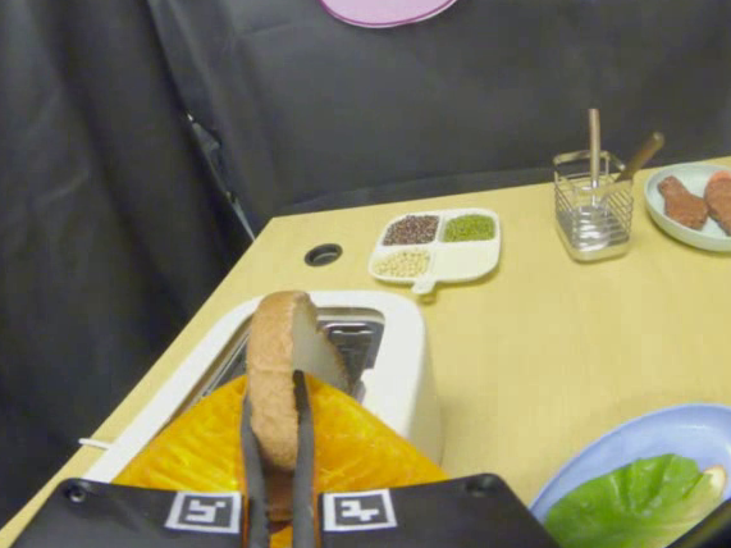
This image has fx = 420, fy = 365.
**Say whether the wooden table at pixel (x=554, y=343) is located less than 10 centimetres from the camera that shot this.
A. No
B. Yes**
A

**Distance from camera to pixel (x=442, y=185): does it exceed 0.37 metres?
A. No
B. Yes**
B

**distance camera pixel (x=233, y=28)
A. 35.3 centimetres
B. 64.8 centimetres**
B

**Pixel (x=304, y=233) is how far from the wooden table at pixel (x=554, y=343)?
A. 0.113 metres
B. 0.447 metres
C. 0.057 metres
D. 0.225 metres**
B

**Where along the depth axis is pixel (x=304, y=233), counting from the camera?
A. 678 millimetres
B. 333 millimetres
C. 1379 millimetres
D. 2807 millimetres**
A

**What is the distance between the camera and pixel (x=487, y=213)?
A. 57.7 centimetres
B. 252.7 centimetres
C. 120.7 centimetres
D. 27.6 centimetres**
A

